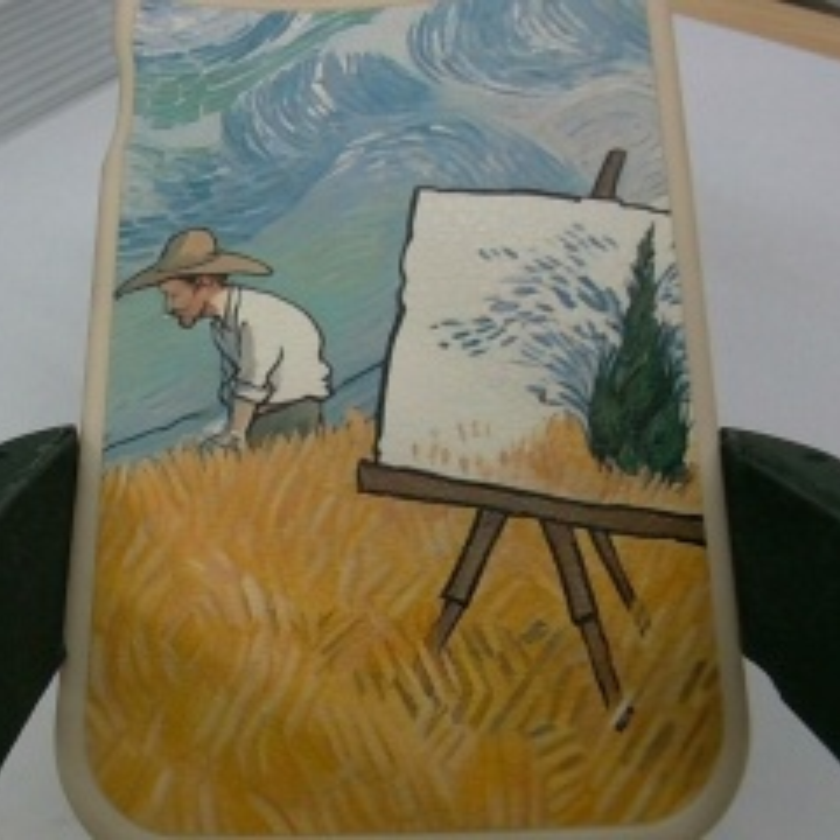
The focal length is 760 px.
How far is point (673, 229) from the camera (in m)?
0.087
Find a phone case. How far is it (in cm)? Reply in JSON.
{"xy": [404, 628], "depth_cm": 8.0}
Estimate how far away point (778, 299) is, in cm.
22.4
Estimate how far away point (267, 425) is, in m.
0.083
